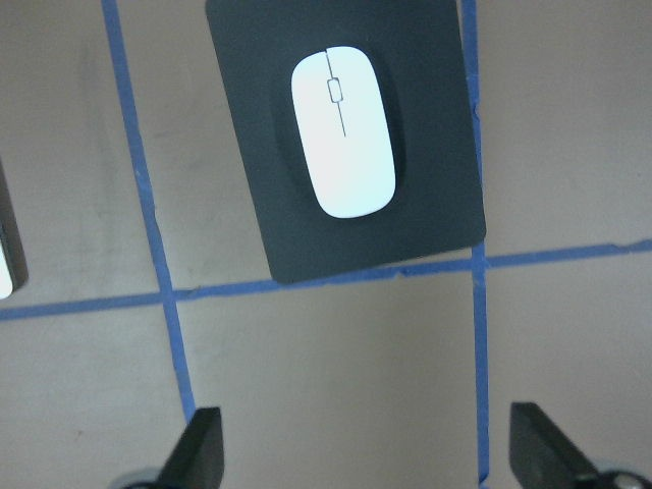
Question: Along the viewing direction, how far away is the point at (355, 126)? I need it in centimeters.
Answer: 31.6 centimeters.

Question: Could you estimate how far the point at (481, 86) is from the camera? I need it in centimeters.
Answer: 33.2 centimeters.

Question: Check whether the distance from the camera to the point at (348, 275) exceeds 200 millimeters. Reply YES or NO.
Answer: YES.

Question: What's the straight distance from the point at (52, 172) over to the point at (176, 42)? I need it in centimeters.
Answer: 12.9 centimeters.

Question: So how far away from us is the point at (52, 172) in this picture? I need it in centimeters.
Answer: 33.9 centimeters.

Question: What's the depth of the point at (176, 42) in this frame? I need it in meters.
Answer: 0.320 meters.

